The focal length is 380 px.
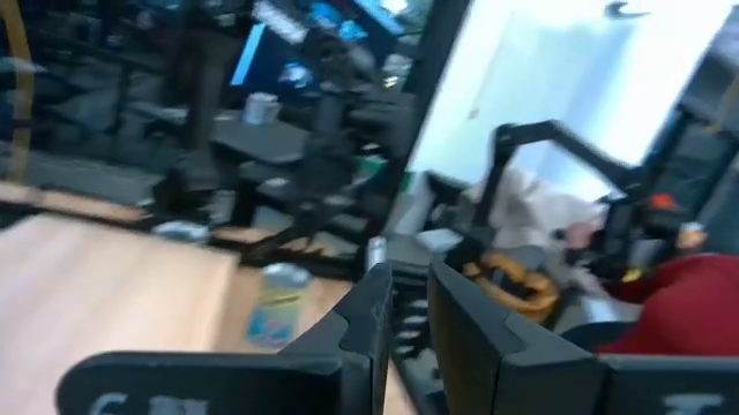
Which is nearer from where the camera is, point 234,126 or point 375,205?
point 375,205

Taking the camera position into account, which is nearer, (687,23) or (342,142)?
(342,142)

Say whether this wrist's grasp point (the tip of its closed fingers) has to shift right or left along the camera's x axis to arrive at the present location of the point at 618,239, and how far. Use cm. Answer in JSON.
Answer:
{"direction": "right", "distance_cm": 45.5}

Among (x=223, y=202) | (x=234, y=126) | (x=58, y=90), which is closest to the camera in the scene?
(x=223, y=202)

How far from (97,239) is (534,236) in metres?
1.473

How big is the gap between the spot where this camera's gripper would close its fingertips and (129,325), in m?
0.265

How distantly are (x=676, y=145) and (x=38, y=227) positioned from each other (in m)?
3.858

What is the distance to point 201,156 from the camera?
0.617 m

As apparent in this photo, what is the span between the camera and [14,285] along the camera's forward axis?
10.87 inches

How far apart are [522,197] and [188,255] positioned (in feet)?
4.573

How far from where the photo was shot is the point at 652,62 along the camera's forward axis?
286.7 centimetres

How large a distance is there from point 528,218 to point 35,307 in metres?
1.523

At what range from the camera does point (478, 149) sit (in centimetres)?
336.9

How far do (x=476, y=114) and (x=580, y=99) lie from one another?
2.908 ft

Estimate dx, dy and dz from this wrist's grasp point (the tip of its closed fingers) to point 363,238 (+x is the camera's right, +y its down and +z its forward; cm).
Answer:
(-3.0, 3.7, 66.1)

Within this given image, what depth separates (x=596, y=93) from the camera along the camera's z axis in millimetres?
3112

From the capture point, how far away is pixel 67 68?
2.651m

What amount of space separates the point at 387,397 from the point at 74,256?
40.5 centimetres

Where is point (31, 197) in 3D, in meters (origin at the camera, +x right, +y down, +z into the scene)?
(-0.591, -0.023, 0.641)

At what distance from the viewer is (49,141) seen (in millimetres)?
2756

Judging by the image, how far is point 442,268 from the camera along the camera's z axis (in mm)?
101

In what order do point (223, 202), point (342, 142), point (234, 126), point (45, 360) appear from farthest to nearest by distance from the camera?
point (234, 126) > point (223, 202) > point (342, 142) > point (45, 360)

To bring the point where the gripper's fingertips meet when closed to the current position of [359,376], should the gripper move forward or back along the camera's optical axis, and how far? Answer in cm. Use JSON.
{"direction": "back", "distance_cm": 6.2}

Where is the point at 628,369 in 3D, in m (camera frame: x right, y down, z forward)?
(0.024, 0.015, 0.035)

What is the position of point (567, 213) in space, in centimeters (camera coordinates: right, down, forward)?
(78.7, 1.2, 150.6)

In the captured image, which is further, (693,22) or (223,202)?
(693,22)

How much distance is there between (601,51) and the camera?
307.0 cm
